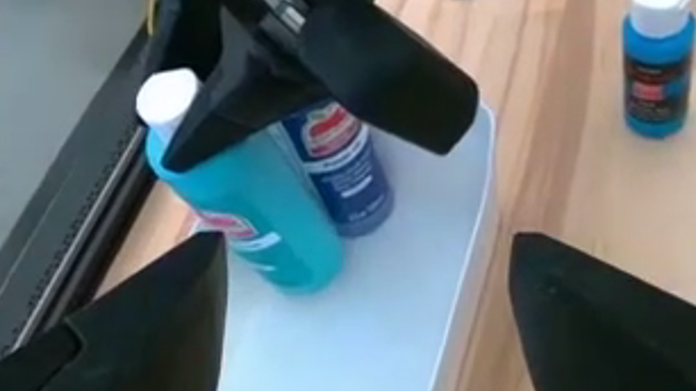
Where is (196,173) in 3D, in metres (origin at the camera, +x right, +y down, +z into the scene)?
(-0.063, -0.009, 0.303)

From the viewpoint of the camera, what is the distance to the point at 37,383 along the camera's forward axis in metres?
0.064

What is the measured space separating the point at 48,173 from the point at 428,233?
161.0 cm

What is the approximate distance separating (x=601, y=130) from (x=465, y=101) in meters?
0.227

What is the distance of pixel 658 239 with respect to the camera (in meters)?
0.392

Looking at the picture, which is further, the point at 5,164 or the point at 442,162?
the point at 5,164

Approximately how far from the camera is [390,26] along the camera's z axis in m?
0.218

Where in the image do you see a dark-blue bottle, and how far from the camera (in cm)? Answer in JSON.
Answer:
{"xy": [346, 171], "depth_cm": 37.9}

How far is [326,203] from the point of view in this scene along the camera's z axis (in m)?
0.397

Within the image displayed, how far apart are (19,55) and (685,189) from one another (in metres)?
2.132

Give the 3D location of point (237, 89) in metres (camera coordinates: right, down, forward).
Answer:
(-0.040, -0.038, 0.261)

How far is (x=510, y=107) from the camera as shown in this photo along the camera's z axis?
1.522 feet

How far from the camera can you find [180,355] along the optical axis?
0.082 meters

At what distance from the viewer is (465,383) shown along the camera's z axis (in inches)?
14.99

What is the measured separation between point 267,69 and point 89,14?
2.088 metres

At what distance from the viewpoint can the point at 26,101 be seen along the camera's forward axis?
2.005m

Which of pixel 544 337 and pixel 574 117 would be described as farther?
pixel 574 117

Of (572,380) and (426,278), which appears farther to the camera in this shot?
(426,278)

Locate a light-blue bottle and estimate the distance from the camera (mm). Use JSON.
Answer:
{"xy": [258, 217], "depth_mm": 337}
